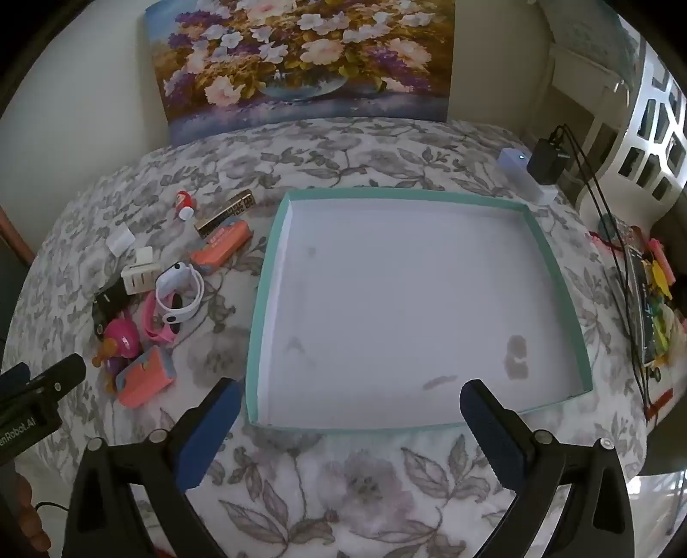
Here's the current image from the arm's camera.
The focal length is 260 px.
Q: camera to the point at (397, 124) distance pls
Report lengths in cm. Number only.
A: 40.8
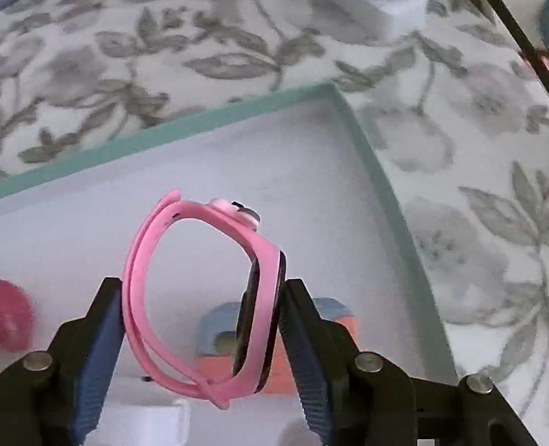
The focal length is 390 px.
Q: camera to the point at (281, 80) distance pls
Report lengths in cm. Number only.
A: 24.4
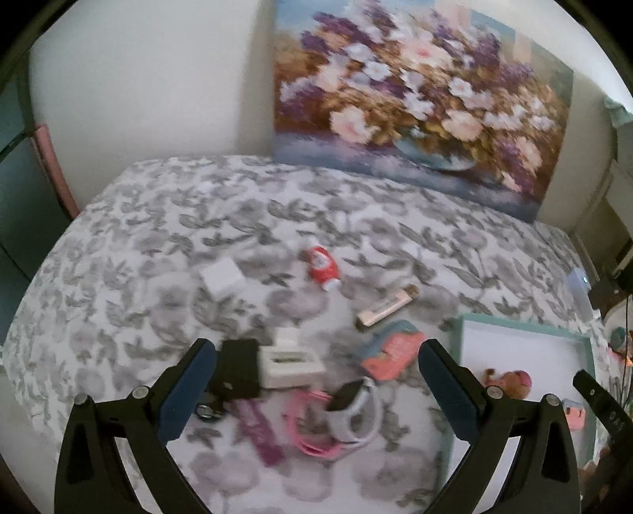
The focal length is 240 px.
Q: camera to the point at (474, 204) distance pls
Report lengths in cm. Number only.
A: 40.3
